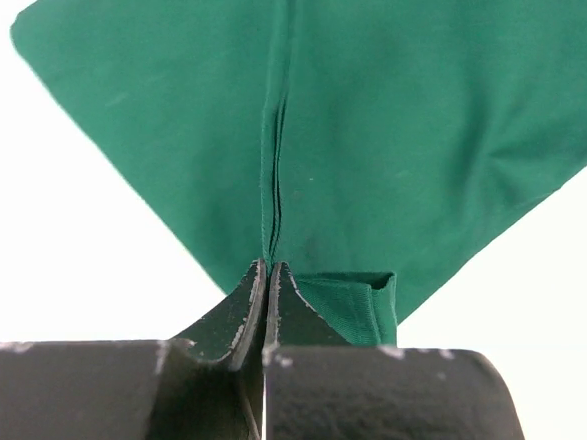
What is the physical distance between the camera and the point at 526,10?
0.801ft

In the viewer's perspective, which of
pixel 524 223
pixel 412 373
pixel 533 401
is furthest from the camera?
pixel 533 401

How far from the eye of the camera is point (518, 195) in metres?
0.267

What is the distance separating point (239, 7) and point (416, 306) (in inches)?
8.96

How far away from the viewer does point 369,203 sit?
25.5 cm

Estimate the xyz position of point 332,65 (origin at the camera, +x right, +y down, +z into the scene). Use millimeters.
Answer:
(23, -93, 238)

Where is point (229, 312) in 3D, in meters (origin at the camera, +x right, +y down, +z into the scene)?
(-0.015, 0.022, 0.093)

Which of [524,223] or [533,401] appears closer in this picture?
[524,223]

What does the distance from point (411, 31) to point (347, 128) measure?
0.069 m

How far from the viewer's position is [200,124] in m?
0.235

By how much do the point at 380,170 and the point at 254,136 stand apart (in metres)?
0.082

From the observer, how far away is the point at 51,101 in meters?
0.240

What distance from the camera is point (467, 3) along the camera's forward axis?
0.787 ft

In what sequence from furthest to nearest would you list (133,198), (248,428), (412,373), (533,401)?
(533,401)
(133,198)
(248,428)
(412,373)

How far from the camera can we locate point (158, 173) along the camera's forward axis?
24.4 cm

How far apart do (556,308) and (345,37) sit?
263 millimetres

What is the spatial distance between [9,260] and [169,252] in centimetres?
10.8

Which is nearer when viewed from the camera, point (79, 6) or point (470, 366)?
point (470, 366)

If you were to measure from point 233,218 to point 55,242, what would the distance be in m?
0.125

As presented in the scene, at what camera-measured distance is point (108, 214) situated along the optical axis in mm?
261

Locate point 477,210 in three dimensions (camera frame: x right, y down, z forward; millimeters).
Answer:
(124, -6, 267)

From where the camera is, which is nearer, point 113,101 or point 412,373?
point 412,373

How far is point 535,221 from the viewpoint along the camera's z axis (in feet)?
0.959
